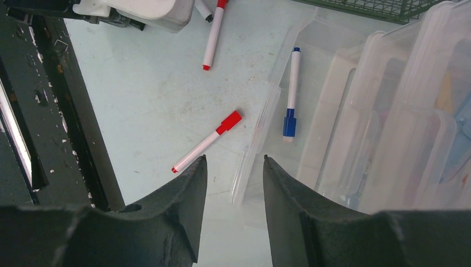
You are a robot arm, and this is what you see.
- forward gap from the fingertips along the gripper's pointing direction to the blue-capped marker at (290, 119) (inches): 4.3
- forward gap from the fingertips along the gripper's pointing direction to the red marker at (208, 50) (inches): 6.5
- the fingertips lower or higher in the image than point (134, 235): higher
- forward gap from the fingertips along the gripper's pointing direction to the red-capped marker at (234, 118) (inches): 4.4
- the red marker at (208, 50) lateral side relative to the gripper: left
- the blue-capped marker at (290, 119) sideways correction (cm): right: 6.4
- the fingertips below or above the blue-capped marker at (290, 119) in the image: below
